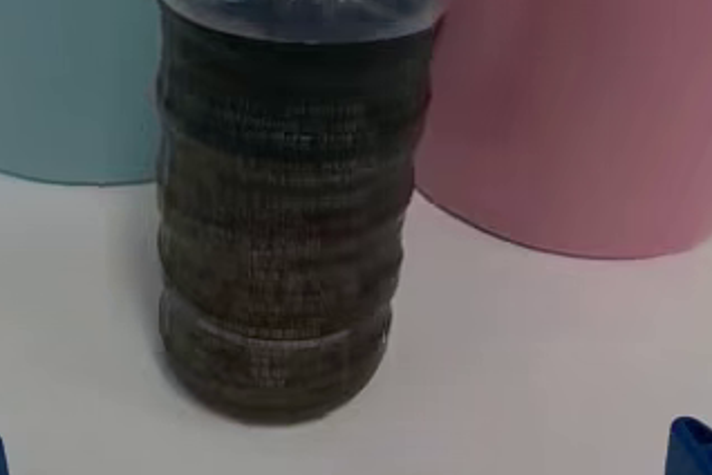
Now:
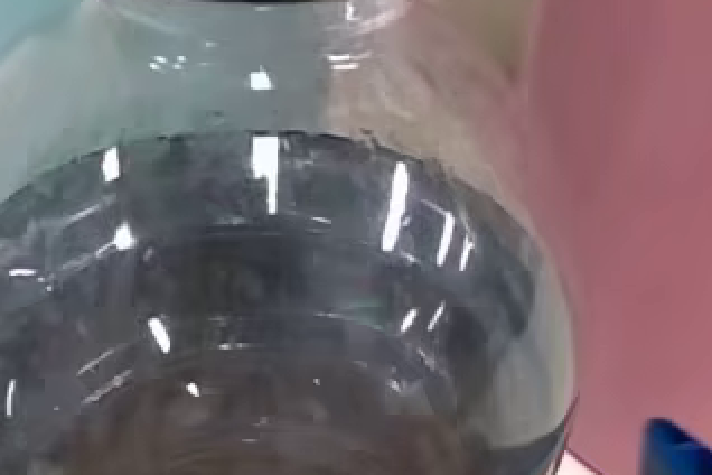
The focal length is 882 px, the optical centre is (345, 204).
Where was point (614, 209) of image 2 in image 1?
[471, 28]
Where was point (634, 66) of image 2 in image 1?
out of view
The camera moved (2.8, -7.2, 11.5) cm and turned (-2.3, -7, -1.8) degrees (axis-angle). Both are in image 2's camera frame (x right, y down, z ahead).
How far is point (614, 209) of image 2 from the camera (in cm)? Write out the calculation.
Match in image 1: (471, 28)
Lens distortion: small
Without the rotation = (471, 28) rotated by (2.3, 7, 1.8) degrees = (591, -8)
Parallax in y = -8 - 209 = -217 px
Pixels from centre = -8 - 204 = -212 px
Depth = (focal length × move down - pixels from centre × move ahead) / parallax = (882 × (-7.2) - (-212) × 11.5) / (-217) = (-6350.4 - (-2438)) / (-217) = -3912.4 / (-217) = 18.0 cm
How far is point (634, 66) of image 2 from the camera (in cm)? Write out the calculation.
Match in image 1: out of view, so can't triangulate
Depth ≈ 16.1 cm
